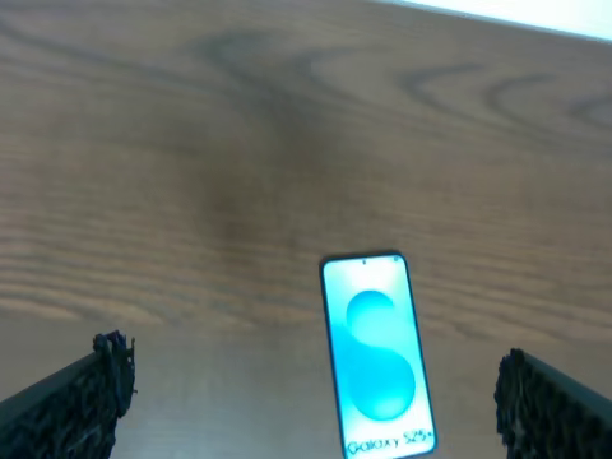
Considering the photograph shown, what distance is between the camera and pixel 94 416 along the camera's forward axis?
93 mm

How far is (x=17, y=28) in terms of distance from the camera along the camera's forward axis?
0.37 metres

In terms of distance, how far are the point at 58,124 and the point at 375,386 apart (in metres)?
0.34

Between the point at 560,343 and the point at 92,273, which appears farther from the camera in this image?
the point at 560,343

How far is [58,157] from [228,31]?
0.20 metres

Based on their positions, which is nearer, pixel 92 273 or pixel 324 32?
pixel 92 273

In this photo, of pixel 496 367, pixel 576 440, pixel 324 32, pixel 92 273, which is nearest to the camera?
pixel 576 440

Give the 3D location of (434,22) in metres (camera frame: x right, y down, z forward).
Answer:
(0.140, -0.226, 0.447)

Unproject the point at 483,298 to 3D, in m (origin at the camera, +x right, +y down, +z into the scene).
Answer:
(0.159, 0.062, 0.367)

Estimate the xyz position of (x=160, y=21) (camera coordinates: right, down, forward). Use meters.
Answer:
(-0.139, -0.198, 0.393)

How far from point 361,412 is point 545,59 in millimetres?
429

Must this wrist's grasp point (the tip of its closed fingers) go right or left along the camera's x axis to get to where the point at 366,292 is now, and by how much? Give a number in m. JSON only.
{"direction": "right", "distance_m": 0.049}

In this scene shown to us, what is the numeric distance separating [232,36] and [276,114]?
3.64 inches

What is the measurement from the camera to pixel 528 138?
1.392ft

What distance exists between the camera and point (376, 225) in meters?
0.37

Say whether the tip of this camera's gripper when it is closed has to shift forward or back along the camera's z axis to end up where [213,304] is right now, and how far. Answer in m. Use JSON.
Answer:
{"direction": "forward", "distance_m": 0.234}

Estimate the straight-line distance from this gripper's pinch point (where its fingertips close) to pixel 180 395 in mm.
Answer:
249

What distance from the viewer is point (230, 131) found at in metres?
0.37

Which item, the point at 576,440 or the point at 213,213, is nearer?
the point at 576,440

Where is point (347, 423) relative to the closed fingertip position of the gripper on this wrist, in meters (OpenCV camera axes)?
(0.031, 0.114, 0.218)

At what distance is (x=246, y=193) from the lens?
0.36 m

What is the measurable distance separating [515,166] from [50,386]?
0.43 m

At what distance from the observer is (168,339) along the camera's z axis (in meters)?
0.32

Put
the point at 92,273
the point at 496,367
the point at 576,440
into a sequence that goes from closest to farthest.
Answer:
1. the point at 576,440
2. the point at 92,273
3. the point at 496,367

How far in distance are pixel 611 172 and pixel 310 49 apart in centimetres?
34.2

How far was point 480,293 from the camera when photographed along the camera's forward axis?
367 millimetres

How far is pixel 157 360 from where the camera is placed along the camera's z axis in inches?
12.29
